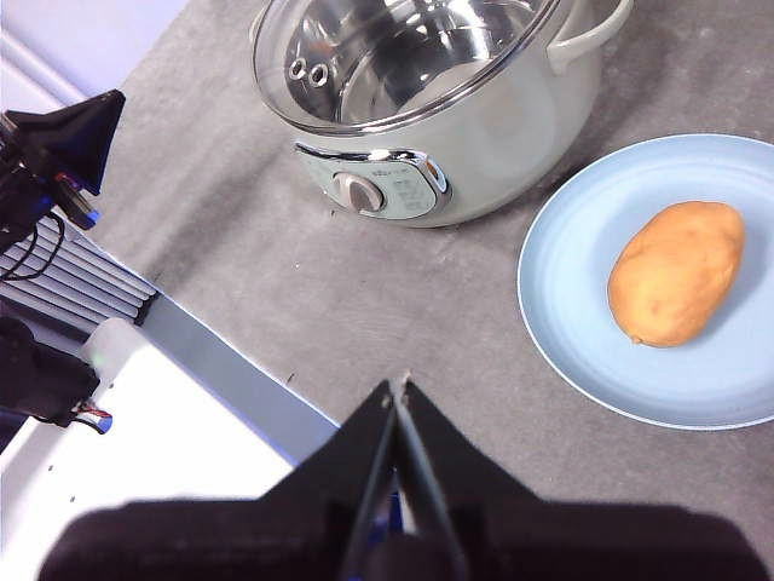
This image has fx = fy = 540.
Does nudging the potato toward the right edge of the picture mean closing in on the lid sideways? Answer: no
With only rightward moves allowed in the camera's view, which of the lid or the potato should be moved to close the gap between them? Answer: the lid
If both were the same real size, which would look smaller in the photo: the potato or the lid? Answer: the lid
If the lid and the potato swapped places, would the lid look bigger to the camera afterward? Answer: yes
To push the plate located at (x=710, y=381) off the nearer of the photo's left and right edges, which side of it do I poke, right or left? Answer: left
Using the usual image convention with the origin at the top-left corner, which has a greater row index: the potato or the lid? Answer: the potato
